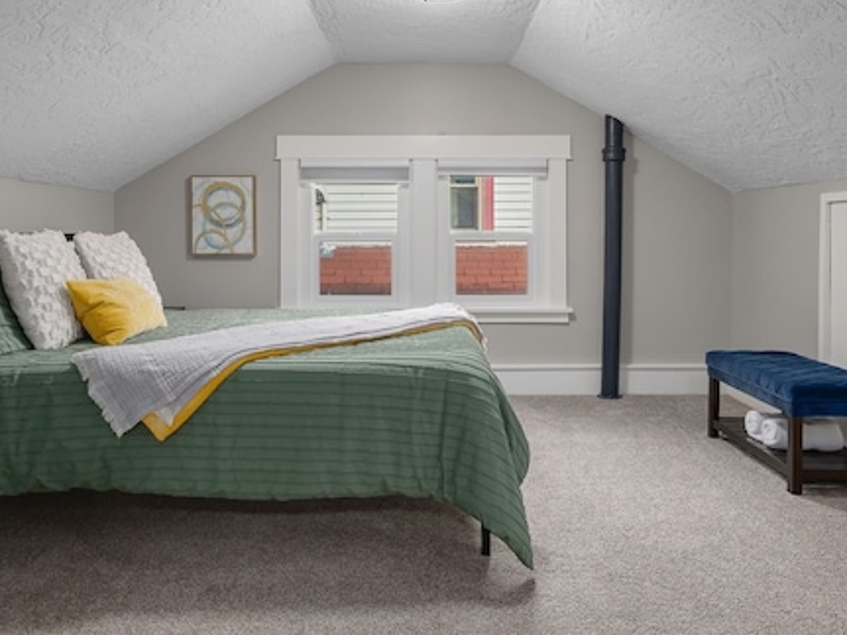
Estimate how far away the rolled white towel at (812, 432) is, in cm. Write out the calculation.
Opposite edges: (753, 436), (844, 439)
Actual span ≈ 40.7 cm
Span in pixels = √((844 - 753)² + (439 - 436)²) = 91 px
Focal length ≈ 650 px
Distance = focal length × actual span / span in pixels = 650 × 40.7 / 91 = 290.7 cm
